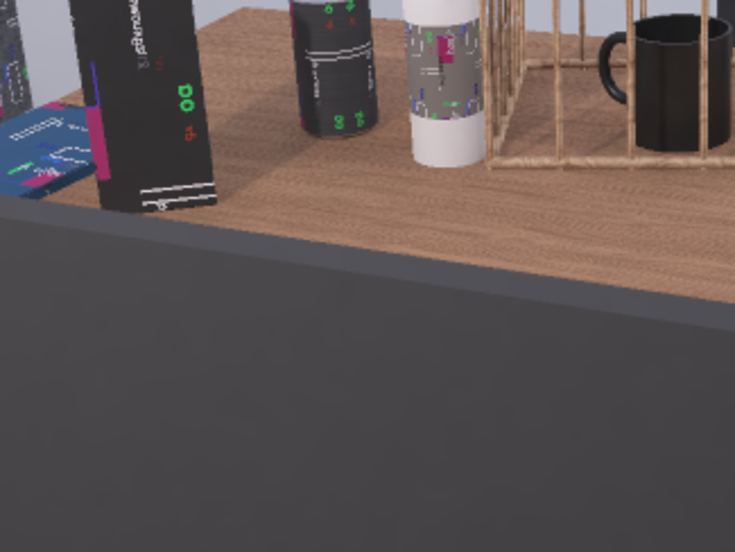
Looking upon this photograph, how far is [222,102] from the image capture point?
148.4cm

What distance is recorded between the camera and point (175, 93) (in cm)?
122.1

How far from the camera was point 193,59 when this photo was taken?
121.2 centimetres

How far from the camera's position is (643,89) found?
128.2cm

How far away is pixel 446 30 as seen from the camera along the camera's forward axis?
1.25 meters

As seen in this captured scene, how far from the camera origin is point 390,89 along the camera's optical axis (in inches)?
58.47

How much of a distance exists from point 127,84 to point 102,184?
8.0cm

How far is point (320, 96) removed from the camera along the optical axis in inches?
53.43

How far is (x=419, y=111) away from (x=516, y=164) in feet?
0.28

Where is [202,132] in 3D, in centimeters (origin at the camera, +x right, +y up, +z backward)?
(-12.3, 10.7, -123.6)

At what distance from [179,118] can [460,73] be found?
0.22m

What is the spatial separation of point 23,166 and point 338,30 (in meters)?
0.28

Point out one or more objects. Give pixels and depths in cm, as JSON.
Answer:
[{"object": "bottle", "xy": [442, 30], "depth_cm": 125.0}, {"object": "can", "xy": [333, 57], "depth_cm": 134.0}, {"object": "mug", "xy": [675, 80], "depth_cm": 126.4}, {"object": "box", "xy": [143, 89], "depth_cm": 121.7}]

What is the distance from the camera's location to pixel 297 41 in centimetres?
135.1

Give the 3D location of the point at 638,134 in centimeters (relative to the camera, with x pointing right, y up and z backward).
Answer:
(21.6, 11.3, -130.3)
